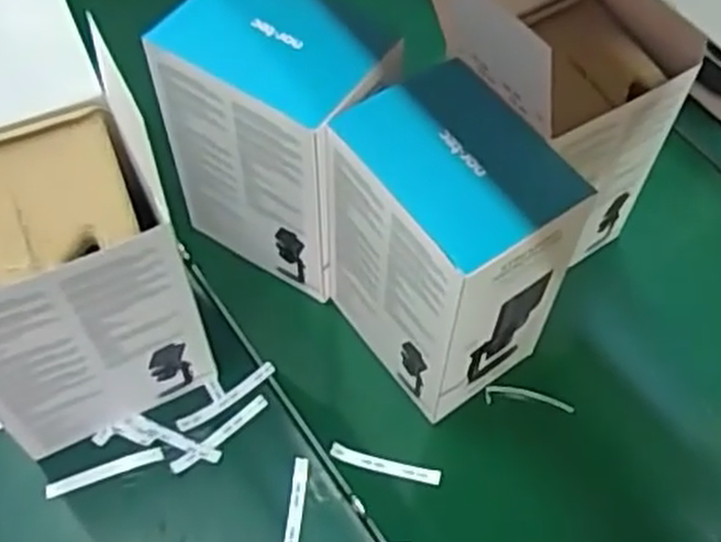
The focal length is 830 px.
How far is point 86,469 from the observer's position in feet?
2.15

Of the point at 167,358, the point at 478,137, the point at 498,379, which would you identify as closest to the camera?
the point at 478,137

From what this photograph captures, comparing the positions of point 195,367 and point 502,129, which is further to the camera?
point 195,367

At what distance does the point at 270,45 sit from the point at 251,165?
0.09m

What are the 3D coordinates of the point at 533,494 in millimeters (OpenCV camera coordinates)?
(148, 190, 702)

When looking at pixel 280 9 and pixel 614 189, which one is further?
pixel 614 189

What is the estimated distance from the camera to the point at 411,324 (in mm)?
603

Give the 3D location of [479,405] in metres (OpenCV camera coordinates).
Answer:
(0.108, 0.121, 0.746)

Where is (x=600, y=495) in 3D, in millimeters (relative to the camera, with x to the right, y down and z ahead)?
(200, 187, 681)

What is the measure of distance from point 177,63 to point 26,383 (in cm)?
23.8

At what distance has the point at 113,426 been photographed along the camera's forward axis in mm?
671

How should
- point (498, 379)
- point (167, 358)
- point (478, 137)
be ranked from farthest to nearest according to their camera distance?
point (498, 379)
point (167, 358)
point (478, 137)

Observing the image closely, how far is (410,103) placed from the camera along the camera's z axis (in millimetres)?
559

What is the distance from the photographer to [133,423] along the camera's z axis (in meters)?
0.68

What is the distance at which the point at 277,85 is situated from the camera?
1.876ft

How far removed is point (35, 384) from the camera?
1.875ft

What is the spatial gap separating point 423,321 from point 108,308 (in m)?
0.21

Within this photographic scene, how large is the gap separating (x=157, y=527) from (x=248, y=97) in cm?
32.4

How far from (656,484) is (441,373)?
21.0 cm

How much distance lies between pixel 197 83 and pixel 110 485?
1.021 ft

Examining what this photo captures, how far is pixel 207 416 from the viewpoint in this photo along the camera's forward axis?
0.68 metres

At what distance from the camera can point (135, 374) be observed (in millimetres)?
619

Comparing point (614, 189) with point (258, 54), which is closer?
point (258, 54)
